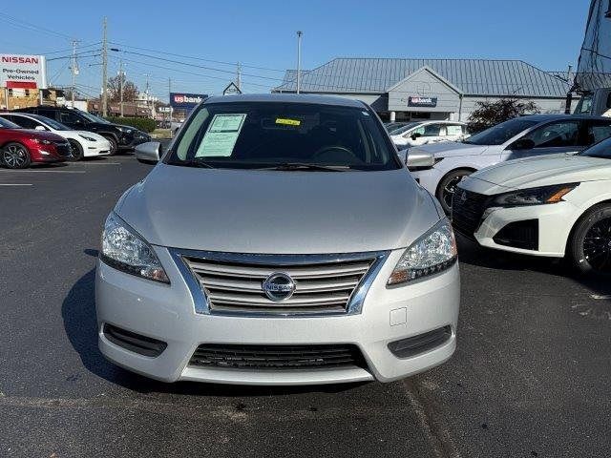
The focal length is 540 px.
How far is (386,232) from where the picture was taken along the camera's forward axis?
8.42ft

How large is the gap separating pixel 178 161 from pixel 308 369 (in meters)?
1.84

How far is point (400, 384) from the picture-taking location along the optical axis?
307cm

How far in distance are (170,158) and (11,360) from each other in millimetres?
1590

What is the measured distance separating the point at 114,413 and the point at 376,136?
8.42 ft

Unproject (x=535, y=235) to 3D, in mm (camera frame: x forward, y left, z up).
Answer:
(4949, -2114, -57)

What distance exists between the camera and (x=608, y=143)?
19.9 ft

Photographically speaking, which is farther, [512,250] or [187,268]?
[512,250]

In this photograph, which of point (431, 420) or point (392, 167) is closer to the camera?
point (431, 420)

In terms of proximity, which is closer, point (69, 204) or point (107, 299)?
point (107, 299)

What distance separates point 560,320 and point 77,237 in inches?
206

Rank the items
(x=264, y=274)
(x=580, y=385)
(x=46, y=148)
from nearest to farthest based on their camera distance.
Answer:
1. (x=264, y=274)
2. (x=580, y=385)
3. (x=46, y=148)

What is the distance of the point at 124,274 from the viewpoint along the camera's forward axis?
2557mm

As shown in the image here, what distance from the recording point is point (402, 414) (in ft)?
9.06

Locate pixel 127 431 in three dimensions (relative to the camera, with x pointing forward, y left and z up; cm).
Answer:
(256, 85, -97)

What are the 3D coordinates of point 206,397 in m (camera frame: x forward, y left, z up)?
(2.86, 0.52, -0.89)

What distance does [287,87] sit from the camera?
163ft

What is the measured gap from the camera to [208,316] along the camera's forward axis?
2348 mm

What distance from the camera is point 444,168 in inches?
324

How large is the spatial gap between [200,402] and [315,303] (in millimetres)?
929

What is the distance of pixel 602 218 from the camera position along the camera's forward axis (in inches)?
197

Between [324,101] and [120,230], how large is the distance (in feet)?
7.61

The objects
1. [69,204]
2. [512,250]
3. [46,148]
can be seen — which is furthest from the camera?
[46,148]
